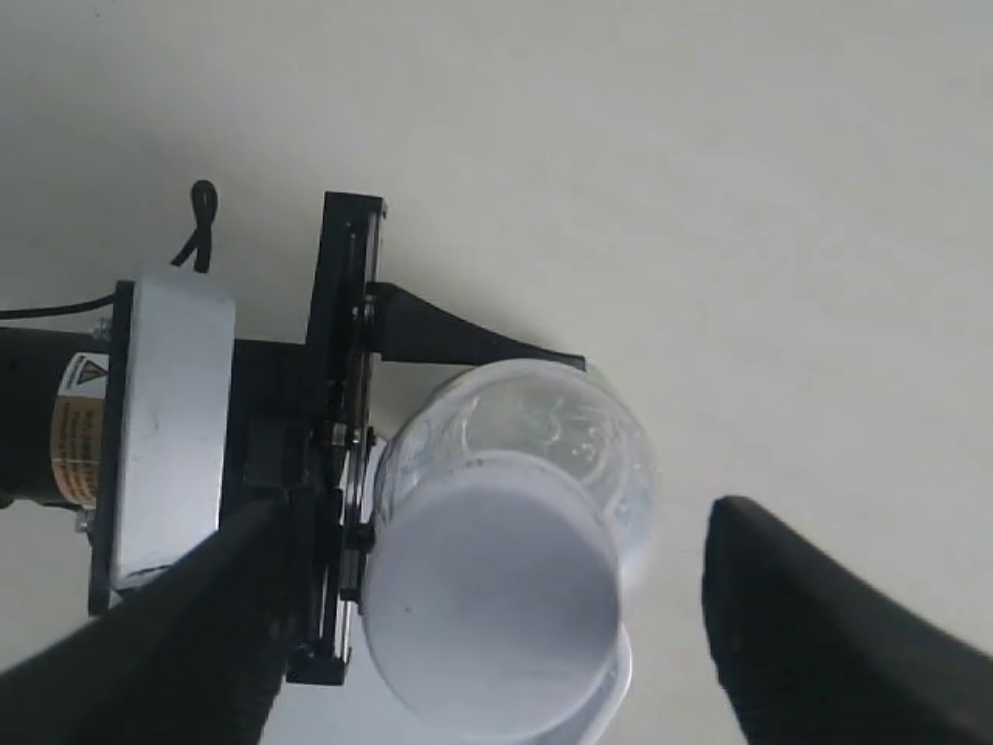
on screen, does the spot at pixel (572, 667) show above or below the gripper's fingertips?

Below.

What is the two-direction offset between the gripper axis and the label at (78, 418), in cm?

13 cm to the left, then 3 cm down.

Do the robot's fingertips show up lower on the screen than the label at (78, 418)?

Yes.

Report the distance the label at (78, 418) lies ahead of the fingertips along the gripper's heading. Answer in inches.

Approximately 4 in.

